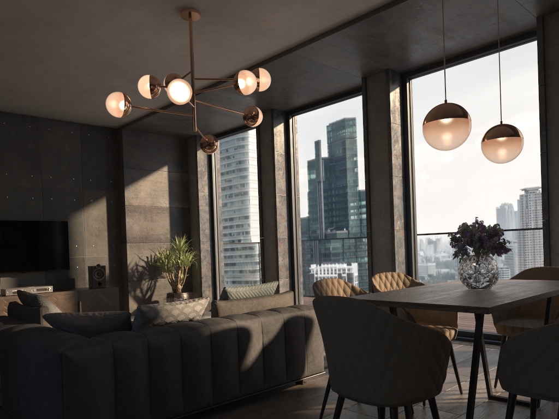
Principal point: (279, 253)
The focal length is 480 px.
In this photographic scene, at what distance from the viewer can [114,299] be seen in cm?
713

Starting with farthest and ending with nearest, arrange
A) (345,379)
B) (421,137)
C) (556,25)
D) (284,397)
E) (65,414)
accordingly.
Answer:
(421,137), (556,25), (284,397), (65,414), (345,379)

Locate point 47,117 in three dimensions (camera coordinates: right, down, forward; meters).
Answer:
(-3.36, -1.97, 6.99)

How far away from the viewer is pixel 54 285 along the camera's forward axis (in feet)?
23.1

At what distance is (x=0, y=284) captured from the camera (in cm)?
656

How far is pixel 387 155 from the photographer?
5.47 meters

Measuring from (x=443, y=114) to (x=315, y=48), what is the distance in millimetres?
2782

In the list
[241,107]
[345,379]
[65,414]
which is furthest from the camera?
[241,107]

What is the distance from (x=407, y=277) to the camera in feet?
11.9

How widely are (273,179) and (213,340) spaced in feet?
13.6

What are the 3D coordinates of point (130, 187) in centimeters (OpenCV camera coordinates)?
(-237, -106, 768)

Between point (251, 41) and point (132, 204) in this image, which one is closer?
point (251, 41)

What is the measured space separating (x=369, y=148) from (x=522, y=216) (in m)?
1.85

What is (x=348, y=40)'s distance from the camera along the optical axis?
4607 mm

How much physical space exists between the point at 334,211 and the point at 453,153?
68.9 inches

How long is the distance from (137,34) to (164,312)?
286 cm

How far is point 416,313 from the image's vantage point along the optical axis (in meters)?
3.55

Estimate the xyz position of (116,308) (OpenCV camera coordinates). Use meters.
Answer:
(-2.42, 0.81, 7.14)

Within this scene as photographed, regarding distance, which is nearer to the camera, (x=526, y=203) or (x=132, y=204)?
(x=526, y=203)

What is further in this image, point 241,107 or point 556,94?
point 241,107

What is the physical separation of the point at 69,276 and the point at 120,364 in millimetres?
5167

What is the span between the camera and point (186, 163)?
8.40 meters

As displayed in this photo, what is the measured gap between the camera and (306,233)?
6.79 m
